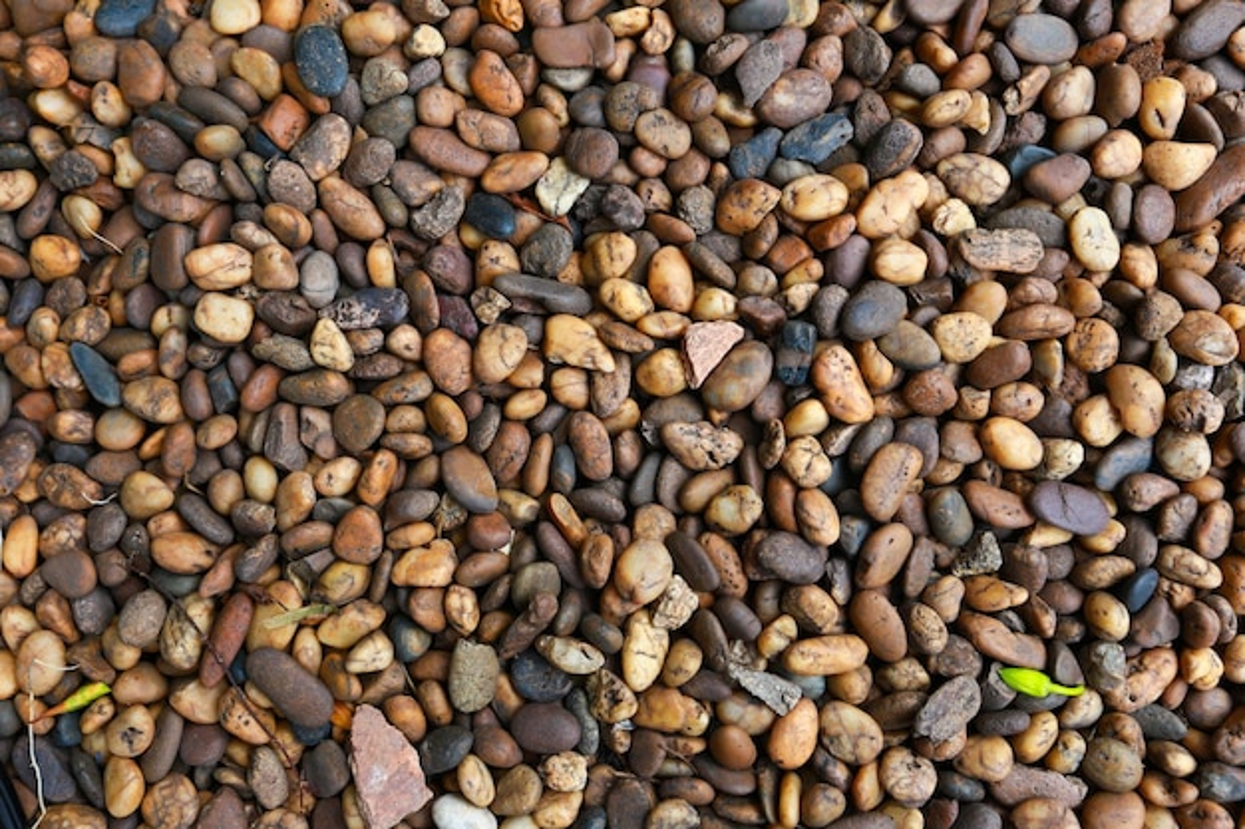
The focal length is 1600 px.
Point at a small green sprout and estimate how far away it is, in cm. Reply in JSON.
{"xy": [1035, 682], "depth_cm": 47.6}
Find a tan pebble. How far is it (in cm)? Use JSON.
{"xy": [826, 655], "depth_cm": 47.4}
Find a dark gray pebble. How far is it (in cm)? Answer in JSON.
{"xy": [368, 309], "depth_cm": 47.5}
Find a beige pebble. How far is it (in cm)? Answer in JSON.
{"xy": [1176, 164], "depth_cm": 49.2}
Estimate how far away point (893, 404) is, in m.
0.489
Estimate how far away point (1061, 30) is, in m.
0.499
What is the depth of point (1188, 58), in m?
0.503
